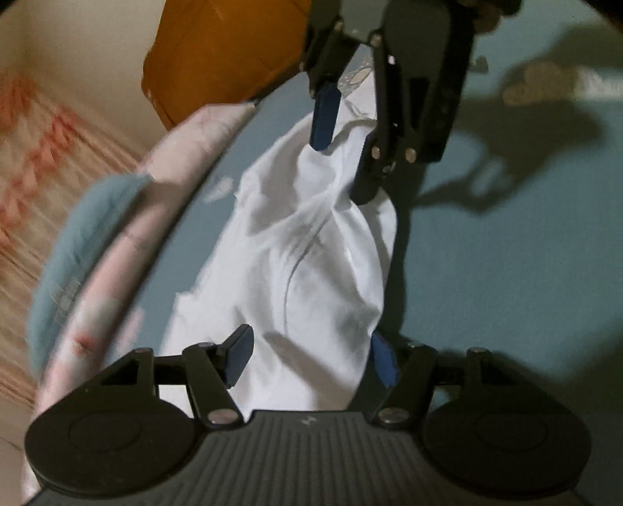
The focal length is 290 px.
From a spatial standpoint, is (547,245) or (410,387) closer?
(410,387)

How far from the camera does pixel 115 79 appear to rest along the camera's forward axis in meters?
1.367

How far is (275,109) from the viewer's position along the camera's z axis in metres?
0.691

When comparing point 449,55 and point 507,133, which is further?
point 507,133

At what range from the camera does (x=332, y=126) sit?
0.638 ft

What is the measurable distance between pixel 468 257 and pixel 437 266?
2.0 centimetres

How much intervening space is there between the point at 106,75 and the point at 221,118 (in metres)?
1.490

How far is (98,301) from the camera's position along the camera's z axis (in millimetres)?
614

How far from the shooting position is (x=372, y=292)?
0.146 m

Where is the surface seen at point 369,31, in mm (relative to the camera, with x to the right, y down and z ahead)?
(31, -117, 109)

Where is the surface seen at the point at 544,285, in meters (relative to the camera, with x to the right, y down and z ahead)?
(0.112, 0.011, 0.104)

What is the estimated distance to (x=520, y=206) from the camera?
0.130 metres

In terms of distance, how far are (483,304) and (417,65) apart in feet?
0.374

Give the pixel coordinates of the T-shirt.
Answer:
[311, 264]

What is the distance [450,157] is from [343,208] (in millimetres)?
96

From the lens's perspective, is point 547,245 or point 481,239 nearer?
point 547,245

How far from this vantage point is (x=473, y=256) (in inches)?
5.51

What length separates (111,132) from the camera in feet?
6.019
